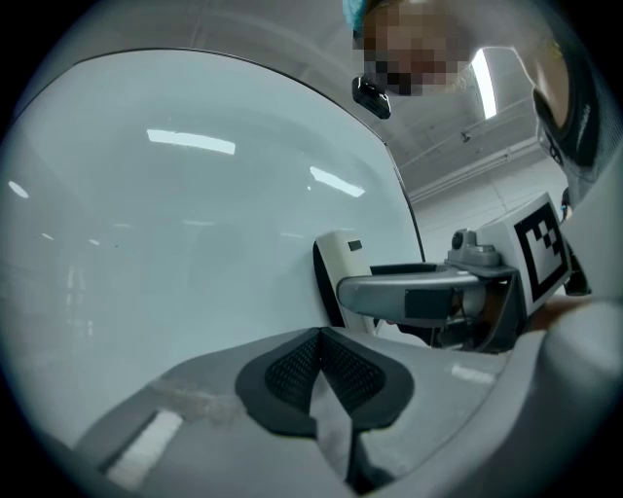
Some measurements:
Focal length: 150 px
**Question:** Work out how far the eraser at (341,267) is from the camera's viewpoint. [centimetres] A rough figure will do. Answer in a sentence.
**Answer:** The camera is separated from the eraser at (341,267) by 14 centimetres.

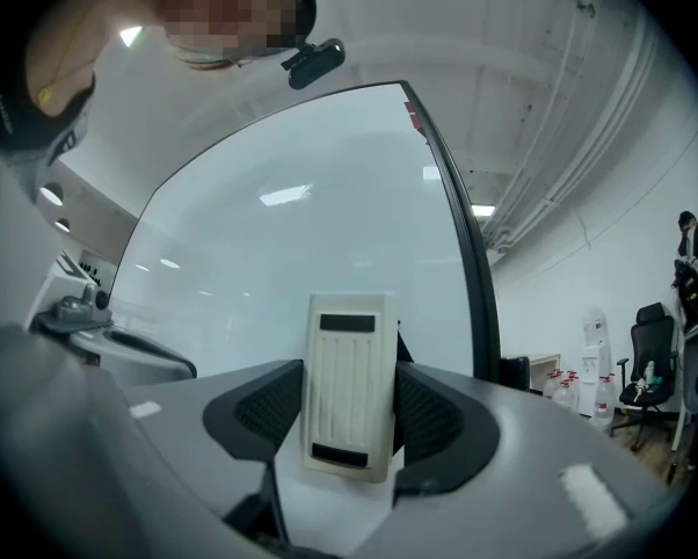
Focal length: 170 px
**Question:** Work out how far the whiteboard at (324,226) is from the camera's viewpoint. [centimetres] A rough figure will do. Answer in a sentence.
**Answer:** The camera is separated from the whiteboard at (324,226) by 20 centimetres.

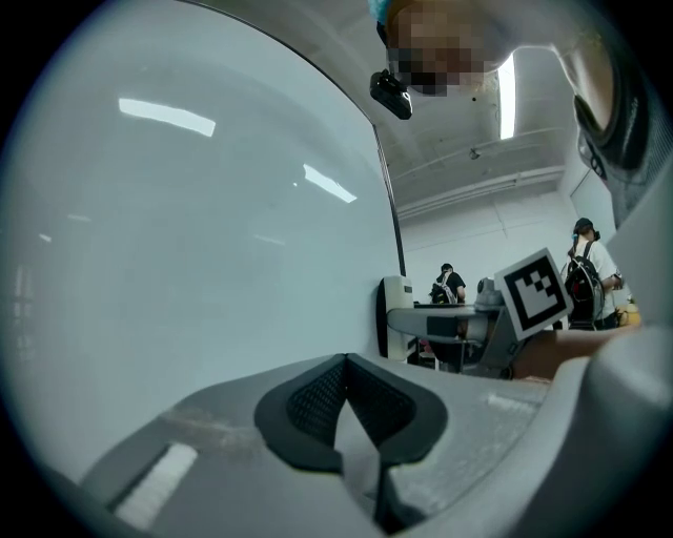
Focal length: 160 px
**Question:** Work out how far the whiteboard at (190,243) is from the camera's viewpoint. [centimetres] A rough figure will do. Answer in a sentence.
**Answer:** The camera is separated from the whiteboard at (190,243) by 9 centimetres.

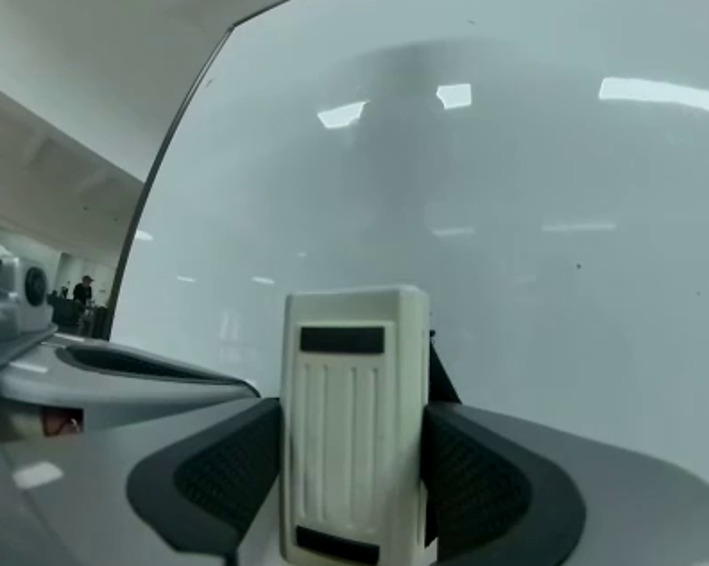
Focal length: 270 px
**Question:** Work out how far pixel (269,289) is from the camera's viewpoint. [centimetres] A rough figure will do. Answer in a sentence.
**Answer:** The camera is separated from pixel (269,289) by 22 centimetres.

